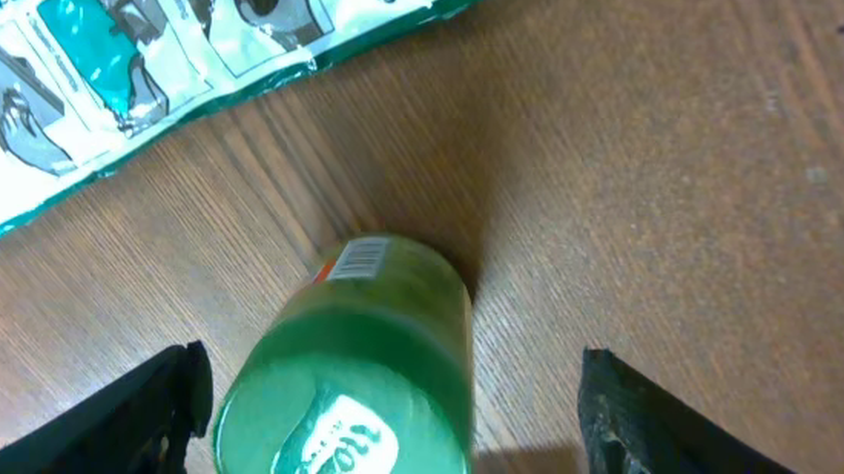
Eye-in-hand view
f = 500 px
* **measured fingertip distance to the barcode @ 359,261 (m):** 0.070
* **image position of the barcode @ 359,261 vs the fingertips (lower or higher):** higher
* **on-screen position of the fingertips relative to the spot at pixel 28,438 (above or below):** above
